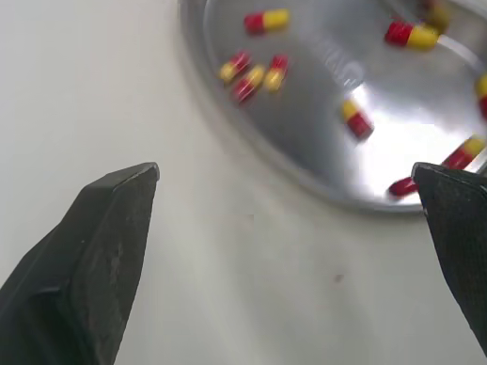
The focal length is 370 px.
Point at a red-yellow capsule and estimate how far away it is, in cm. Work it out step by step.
Pixel: (269, 21)
Endpoints: (244, 26), (289, 17)
Size in pixels = sqrt((289 - 244)^2 + (26 - 17)^2) = 46 px
Real size ≈ 2.3 cm
Depth = focal length * real size / size in pixels = 370 * 2.3 / 46 = 18.5 cm
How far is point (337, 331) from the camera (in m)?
0.14
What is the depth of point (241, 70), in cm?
18.0
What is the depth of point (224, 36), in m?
0.19
